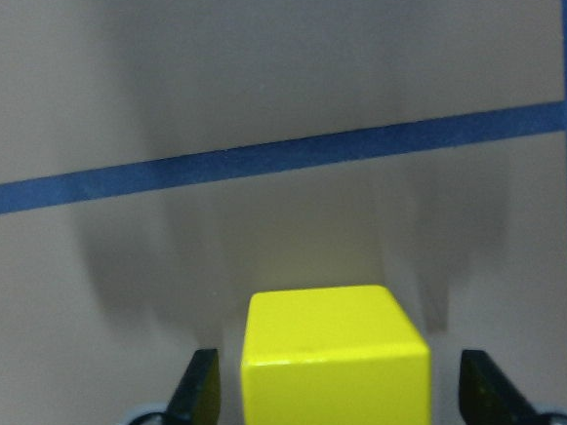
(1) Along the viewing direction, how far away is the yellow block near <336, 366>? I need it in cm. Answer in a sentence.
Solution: The yellow block near <336, 366> sits about 11.9 cm away.
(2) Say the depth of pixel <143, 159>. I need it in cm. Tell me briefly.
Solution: 16.3 cm or so.
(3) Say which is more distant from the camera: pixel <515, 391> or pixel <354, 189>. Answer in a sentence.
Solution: It's pixel <354, 189>.
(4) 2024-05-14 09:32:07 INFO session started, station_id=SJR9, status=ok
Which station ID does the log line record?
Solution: SJR9
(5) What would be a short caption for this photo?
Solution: Yellow block between gripper tips
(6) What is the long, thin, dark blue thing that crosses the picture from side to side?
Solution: It is a straight stripe on the grey surface, perhaps a strip of tape.
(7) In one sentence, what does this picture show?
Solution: A bright yellow block sits between two dark gripper tips over a plain grey surface.
